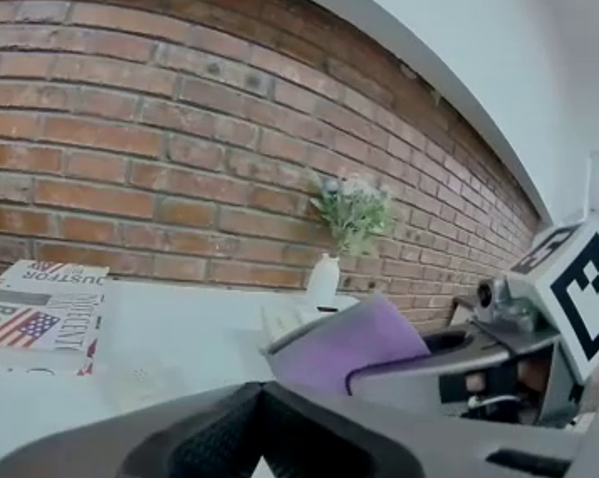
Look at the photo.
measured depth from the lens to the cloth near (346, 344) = 16.5 cm
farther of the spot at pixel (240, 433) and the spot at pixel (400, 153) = The spot at pixel (400, 153)
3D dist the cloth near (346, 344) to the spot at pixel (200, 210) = 41.4 cm
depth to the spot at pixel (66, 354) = 17.0 cm
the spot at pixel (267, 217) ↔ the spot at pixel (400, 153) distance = 46.1 cm
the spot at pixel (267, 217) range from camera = 56.1 cm
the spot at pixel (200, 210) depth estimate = 48.3 cm
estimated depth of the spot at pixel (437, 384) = 12.8 cm
